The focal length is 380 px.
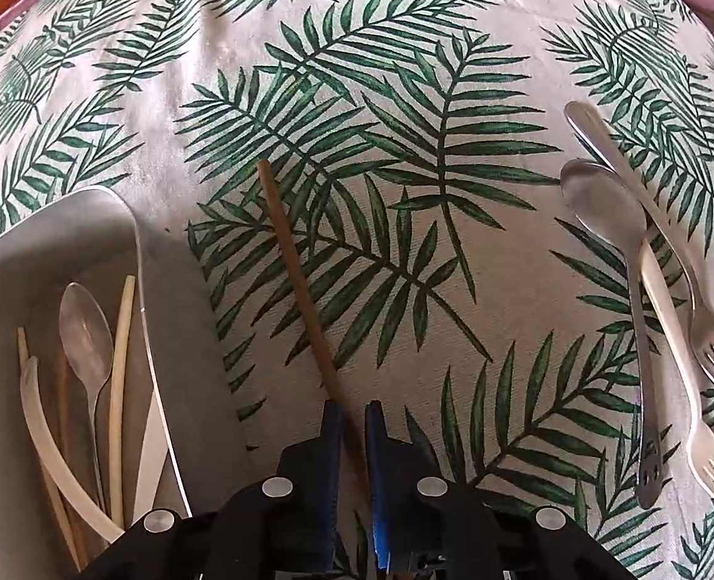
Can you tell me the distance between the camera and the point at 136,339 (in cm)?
13.2

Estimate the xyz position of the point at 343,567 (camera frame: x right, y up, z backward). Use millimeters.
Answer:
(-5, -103, -115)

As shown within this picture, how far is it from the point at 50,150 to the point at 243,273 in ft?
0.539

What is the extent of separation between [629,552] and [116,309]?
0.822 ft

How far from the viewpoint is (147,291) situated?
0.086m

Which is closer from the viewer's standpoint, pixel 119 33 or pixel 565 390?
pixel 565 390

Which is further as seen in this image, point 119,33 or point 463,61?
point 119,33

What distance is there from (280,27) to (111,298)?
0.547 feet

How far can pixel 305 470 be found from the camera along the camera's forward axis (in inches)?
3.24

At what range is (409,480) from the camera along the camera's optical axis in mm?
79

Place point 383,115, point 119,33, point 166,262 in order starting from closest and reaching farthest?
point 166,262
point 383,115
point 119,33

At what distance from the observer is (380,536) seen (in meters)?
0.066

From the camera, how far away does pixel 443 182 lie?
0.489ft

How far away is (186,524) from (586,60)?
27.6 cm

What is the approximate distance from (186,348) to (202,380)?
0.012m

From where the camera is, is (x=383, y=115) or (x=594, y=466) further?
(x=383, y=115)

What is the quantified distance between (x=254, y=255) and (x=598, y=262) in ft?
0.466

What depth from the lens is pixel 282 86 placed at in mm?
161

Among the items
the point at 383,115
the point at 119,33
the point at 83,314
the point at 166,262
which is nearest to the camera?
the point at 166,262

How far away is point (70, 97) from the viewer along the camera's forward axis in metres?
0.174

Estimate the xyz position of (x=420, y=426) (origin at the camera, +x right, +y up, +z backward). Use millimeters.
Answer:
(22, -48, -128)

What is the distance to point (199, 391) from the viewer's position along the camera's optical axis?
0.336 feet

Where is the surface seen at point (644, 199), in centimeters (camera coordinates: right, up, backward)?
(13.9, 4.7, -14.4)
